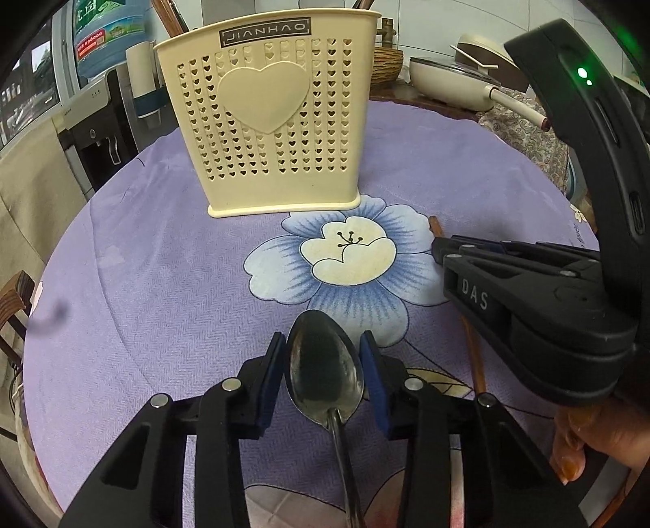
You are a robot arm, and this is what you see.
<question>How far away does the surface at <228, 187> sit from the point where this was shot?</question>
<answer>Approx. 17.8cm</answer>
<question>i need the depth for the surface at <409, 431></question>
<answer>Approx. 6.3cm</answer>
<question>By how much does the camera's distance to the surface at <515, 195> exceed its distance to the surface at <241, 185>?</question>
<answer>Approx. 3.0cm</answer>
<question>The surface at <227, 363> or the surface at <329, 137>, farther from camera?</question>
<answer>The surface at <329, 137></answer>
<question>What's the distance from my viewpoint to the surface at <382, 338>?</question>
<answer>Approx. 12.9cm</answer>
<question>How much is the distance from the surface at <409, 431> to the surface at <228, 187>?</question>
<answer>Approx. 19.3cm</answer>
